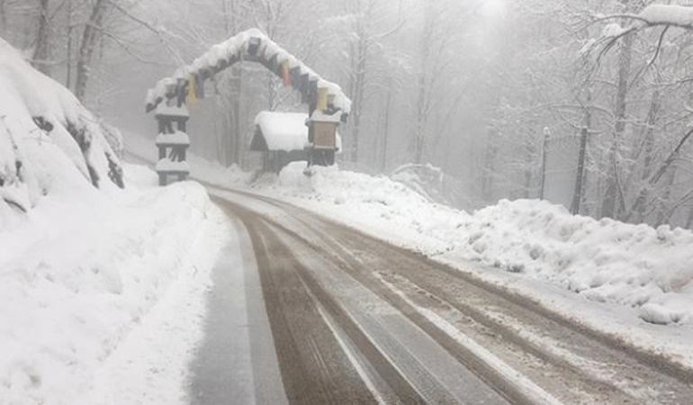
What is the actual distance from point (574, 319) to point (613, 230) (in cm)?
294

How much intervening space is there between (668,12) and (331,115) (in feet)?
58.0

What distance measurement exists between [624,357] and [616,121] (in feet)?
49.8

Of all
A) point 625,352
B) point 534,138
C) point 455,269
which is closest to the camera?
point 625,352

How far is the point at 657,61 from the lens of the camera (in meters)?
15.8

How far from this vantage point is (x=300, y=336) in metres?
6.02

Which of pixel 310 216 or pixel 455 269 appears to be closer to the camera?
pixel 455 269

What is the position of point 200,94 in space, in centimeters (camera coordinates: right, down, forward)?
(-663, -487, 2495)

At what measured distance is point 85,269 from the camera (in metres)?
6.35

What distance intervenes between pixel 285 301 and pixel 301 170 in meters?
19.8

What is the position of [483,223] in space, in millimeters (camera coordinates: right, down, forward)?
(3020, 465, 12117)

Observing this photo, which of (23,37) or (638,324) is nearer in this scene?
(638,324)

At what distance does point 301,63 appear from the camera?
24844 mm

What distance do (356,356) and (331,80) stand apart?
157 feet

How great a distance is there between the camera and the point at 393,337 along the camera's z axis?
6.02 meters

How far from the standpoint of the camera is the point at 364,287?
818 centimetres

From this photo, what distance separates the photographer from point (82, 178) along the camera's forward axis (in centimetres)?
1211

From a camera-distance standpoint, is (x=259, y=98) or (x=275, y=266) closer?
(x=275, y=266)

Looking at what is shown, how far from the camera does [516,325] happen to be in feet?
21.1

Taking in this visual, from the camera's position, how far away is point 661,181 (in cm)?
2362

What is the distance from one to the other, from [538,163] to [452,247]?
77.0 ft

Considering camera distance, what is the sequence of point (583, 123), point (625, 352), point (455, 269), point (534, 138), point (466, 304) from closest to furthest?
point (625, 352), point (466, 304), point (455, 269), point (583, 123), point (534, 138)

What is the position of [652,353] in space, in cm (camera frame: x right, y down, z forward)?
(315, 155, 568)
